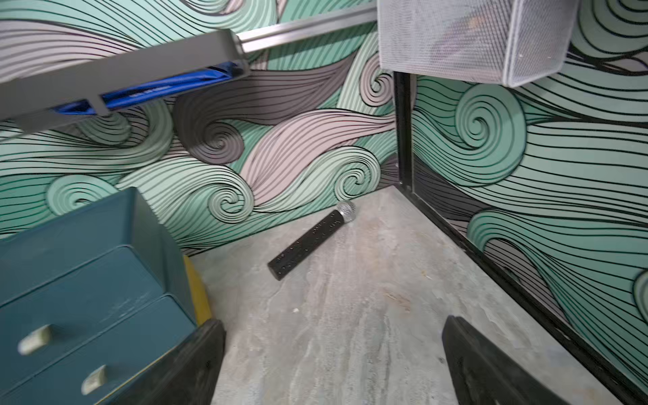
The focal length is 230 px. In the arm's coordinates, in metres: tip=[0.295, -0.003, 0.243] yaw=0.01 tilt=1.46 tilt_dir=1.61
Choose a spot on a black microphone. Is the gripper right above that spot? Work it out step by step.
Black microphone: at (308, 242)
Going straight down, the gripper lands: below the picture
Gap right in the picture ≈ -0.094 m
Gap up in the picture ≈ 0.304 m
Picture right, in the arm's axes = (cos(yaw), sin(yaw)) = (cos(0.01), sin(0.01)) = (1.000, 0.010)
Picture up, in the arm's axes = (-sin(yaw), cos(yaw)) = (-0.010, 1.000)
Move = gap right × picture right + gap up × picture up = -0.094 × (1.000, 0.010) + 0.304 × (-0.010, 1.000) = (-0.097, 0.303) m
Target = tip + move = (0.295, -0.003) + (-0.097, 0.303) = (0.198, 0.300) m
Length of the move = √((-0.097)² + 0.303²) = 0.318 m
Lined up (within 0.02 m)? 0.318 ≥ 0.02, so no
